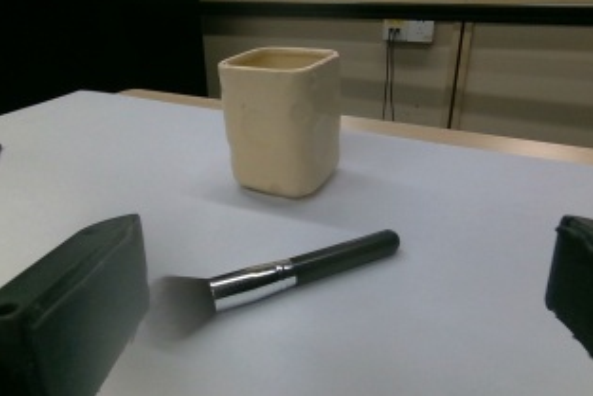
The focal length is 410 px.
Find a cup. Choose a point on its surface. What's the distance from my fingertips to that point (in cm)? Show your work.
Where the fingertips would meet: pixel (340, 223), depth ≈ 11.2 cm
Cup: pixel (279, 82), depth ≈ 29.6 cm
Ahead = object depth - fingertip depth = 29.6 - 11.2 = 18.4 cm
Right of the fingertips ≈ -2.9 cm
Down from the fingertips ≈ -9.1 cm
Distance = √(ahead² + right² + down²) = √(18.4² + (-2.9)² + (-9.1)²) = 20.7 cm
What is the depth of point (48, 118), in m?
0.567
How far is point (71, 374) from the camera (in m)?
0.063
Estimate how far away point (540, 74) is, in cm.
134.4
